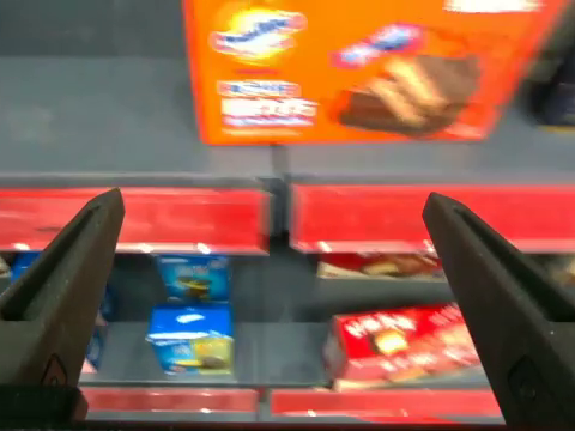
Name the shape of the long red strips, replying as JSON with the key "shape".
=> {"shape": "rectangle"}
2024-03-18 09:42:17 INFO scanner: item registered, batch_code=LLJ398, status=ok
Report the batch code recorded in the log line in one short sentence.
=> The batch code is LLJ398.
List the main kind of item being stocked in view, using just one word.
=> Boxes
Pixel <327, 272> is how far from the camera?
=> 656mm
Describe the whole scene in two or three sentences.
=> A blurry view shows grey shelves with red strips along their edges, holding packaged goods. A big orange box with a picture of brown and tan food stands at the top, with blue and red packages below. Two dark gripper fingers reach in from the left and right.
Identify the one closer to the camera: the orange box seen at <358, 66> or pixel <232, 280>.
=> the orange box seen at <358, 66>
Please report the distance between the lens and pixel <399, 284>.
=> 669mm
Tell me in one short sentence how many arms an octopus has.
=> An octopus has eight arms.
